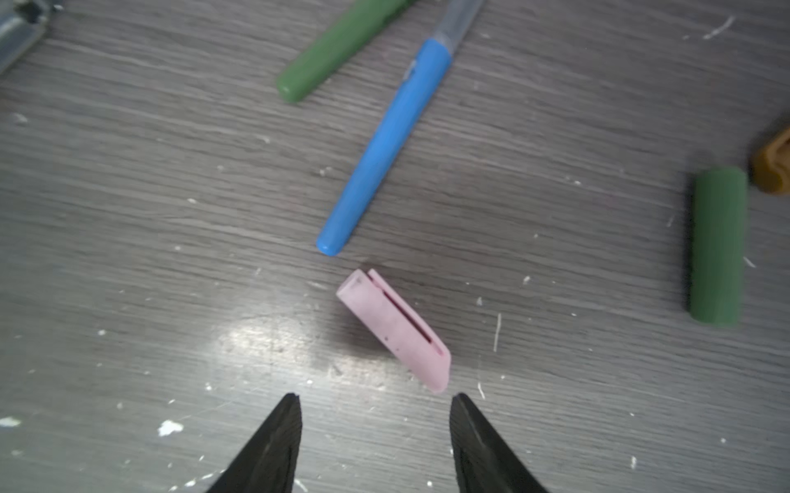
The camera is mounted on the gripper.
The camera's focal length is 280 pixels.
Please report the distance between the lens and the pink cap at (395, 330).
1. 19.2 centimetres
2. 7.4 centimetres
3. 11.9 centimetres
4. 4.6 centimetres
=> 3
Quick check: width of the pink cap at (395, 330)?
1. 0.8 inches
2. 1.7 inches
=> 1
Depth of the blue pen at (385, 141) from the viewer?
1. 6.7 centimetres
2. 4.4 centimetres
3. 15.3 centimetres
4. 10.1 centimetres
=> 4
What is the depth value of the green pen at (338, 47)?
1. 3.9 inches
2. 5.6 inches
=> 1
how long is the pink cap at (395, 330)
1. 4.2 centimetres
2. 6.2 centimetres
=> 2
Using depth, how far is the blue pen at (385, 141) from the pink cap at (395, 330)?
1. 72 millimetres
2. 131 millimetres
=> 1
